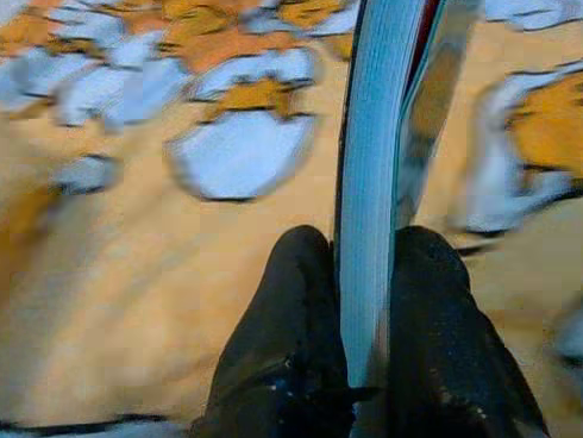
**Does the point at 397,55 appear deeper in the image than the point at 478,179? (Y/N)**
N

**Find the depth of the point at 571,418. Answer in centimetres. A rough figure will do.**
Its depth is about 25 cm.

**Any idea how far the point at 371,38 is from the point at 143,367 (centimetres)? A rough figure will do.**
Approximately 26 cm.

**depth check: the point at 143,367 vs the point at 439,305, which is farther**
I think the point at 143,367.

**Tell me: the point at 371,38 or the point at 226,72, which is nearer the camera?**
The point at 371,38 is closer.

**Tell me how far it is between the point at 226,72 and the point at 397,55. Answer in centimetres. A rough figure will do.**
Estimated: 49 cm.

